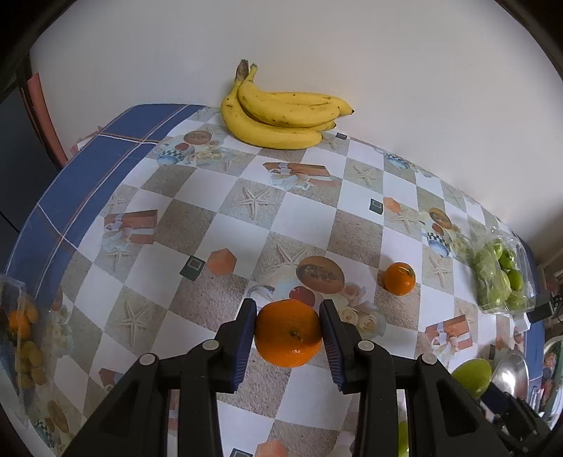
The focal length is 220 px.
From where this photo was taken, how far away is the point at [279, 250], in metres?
Close to 0.229 metres.
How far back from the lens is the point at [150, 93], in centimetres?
The camera is 35.5 centimetres from the point at [150, 93].
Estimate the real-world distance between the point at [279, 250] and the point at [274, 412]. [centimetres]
roughly 16.4 centimetres
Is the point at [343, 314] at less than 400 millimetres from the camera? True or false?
true
